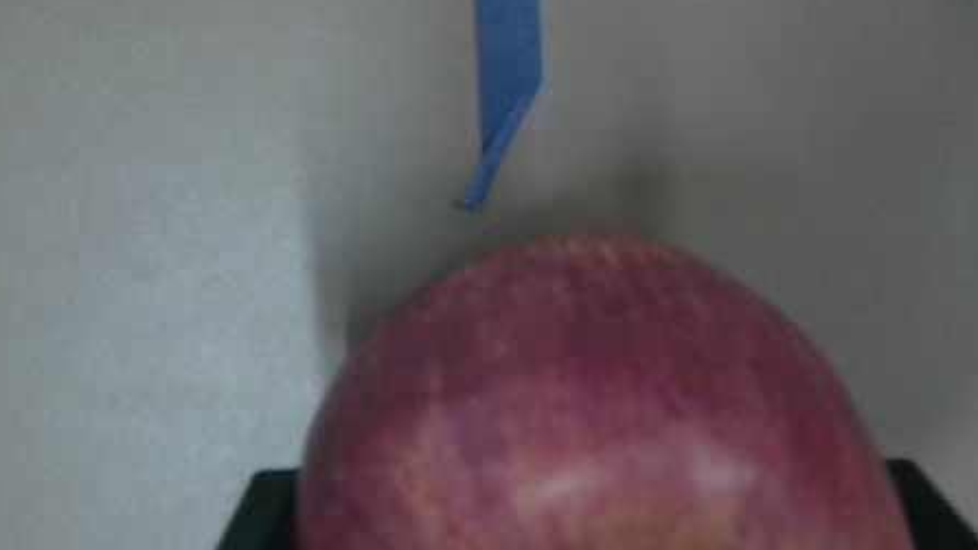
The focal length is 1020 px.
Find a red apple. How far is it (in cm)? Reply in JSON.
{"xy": [584, 452], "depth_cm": 11.9}
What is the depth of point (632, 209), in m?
0.16
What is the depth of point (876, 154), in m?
0.15
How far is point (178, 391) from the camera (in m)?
0.16
